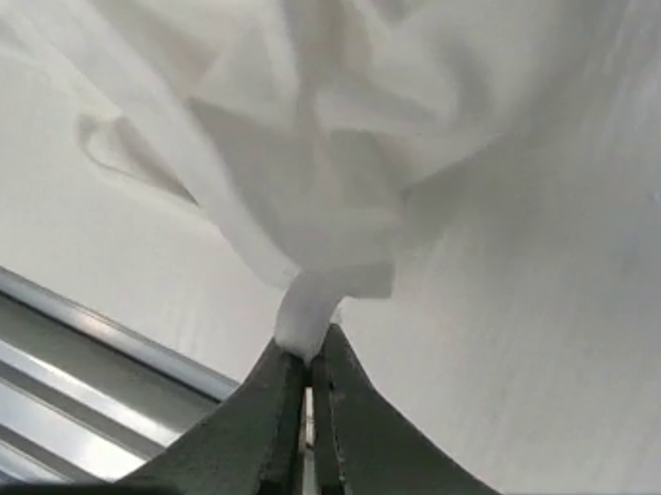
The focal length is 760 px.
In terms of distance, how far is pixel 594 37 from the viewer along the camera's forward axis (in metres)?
0.172

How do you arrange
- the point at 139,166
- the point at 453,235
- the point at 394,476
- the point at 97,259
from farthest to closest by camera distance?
the point at 97,259 > the point at 139,166 > the point at 453,235 > the point at 394,476

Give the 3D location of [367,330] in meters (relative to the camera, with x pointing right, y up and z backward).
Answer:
(0.011, -0.024, -0.222)

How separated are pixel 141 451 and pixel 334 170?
150mm

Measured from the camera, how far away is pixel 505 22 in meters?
0.144

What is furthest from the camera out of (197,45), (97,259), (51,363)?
(51,363)

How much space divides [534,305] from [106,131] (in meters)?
0.135

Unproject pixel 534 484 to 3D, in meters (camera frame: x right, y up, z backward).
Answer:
(0.059, -0.068, -0.219)

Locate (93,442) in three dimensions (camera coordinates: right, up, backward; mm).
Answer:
(-88, -72, -281)

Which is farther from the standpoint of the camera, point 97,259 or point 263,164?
point 97,259

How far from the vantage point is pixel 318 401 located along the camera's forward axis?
4.14 inches

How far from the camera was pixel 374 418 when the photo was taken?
9.5 cm

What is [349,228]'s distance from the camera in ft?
0.598

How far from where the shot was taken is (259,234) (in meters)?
0.177

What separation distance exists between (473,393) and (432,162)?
3.04 inches

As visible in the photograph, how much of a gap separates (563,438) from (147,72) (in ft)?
0.482

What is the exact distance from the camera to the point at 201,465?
0.079 m

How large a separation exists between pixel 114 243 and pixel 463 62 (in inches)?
5.56

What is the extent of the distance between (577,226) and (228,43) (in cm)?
9.6

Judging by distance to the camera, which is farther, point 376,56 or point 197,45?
point 197,45

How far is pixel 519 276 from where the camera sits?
0.652 ft

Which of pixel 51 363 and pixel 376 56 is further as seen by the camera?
pixel 51 363

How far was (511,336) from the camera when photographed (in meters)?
0.205
